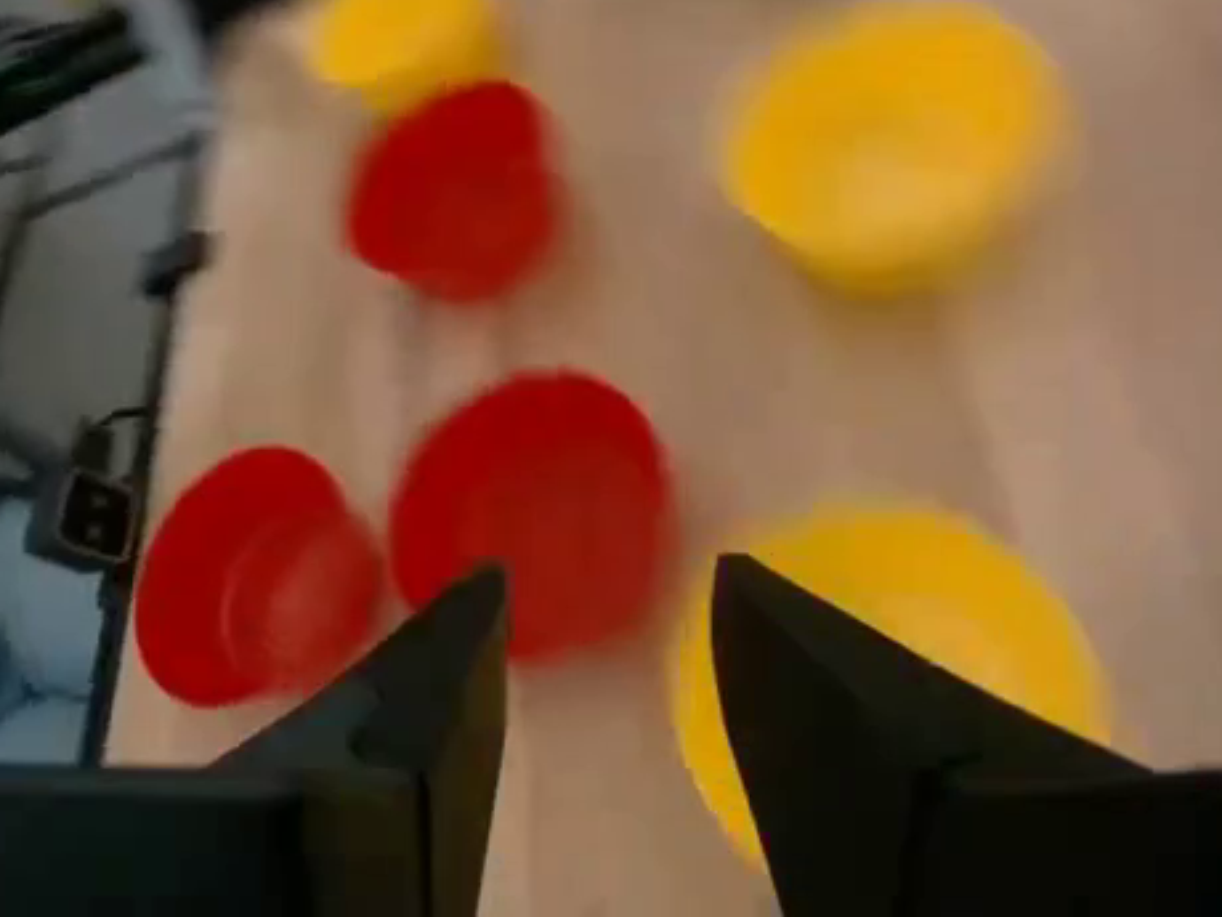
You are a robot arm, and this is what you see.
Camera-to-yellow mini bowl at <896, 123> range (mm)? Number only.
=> 370
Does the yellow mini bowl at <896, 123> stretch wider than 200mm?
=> no
